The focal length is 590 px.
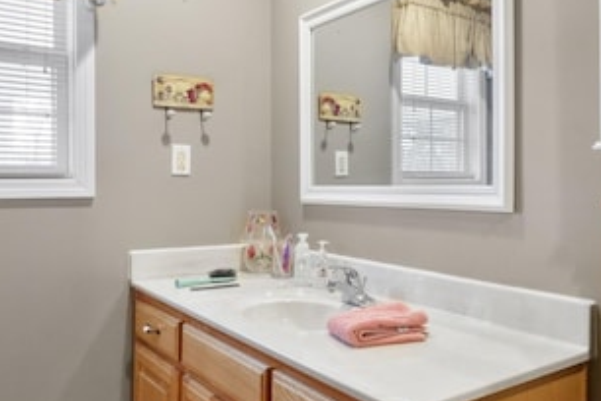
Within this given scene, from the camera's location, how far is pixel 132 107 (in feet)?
7.75

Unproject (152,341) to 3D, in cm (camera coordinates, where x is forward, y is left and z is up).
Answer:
(218, 50, -49)

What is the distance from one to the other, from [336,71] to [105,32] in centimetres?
86

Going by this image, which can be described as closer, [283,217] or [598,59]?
[598,59]

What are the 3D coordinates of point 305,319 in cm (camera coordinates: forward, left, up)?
(195, -3, -39)

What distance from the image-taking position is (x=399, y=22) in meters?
1.86

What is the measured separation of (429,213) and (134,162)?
1.19 metres

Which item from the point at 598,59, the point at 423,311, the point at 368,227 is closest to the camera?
the point at 598,59

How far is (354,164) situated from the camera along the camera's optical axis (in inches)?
82.6

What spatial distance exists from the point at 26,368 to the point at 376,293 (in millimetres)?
1253

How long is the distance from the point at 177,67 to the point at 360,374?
1652 millimetres

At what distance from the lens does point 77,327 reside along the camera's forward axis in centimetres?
231

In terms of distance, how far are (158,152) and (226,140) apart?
0.92ft

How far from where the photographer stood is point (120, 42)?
7.66 ft

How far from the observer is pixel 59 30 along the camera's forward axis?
2.28 meters

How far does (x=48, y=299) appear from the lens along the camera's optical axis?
2.27m

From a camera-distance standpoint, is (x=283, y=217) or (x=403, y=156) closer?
(x=403, y=156)

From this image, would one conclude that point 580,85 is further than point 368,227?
No

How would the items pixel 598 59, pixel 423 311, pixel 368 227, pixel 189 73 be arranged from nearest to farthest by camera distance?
1. pixel 598 59
2. pixel 423 311
3. pixel 368 227
4. pixel 189 73

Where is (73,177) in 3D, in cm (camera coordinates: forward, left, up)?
(229, 79, 8)

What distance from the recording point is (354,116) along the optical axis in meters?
2.10

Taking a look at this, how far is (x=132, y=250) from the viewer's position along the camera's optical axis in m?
2.38

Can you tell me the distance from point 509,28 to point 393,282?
859mm
